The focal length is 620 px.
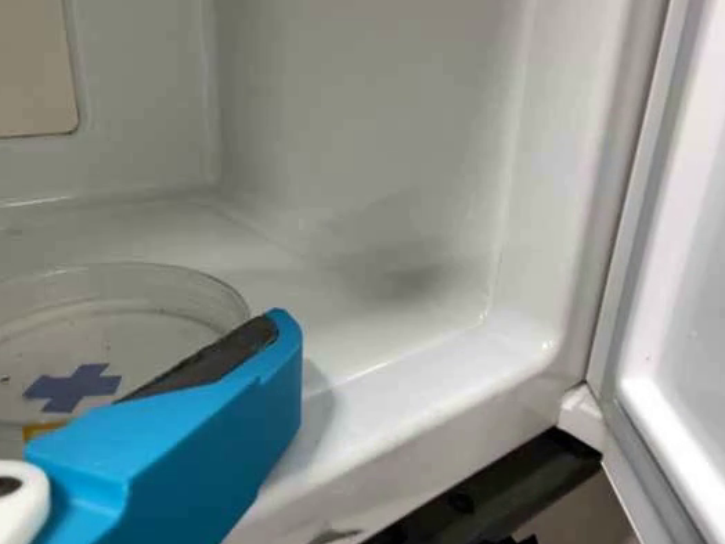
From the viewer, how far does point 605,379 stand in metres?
0.23

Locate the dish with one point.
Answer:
(15, 348)

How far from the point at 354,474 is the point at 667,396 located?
0.11 meters

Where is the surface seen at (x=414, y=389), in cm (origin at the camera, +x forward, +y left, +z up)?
(20.8, -1.7, -3.9)

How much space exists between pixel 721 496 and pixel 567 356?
0.229ft

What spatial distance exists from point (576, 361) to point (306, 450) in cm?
11.2

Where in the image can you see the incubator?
(368, 139)

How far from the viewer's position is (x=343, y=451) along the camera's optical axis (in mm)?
179

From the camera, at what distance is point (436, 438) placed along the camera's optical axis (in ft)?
0.65

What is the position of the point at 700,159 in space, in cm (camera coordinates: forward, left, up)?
(18.6, -9.9, 3.3)

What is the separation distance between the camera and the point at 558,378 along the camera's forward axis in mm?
231

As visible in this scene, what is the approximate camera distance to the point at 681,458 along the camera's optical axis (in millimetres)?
185

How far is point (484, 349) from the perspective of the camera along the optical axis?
0.23 m

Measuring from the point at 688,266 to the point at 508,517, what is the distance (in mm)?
103

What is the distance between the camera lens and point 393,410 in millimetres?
197

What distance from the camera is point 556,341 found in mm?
227
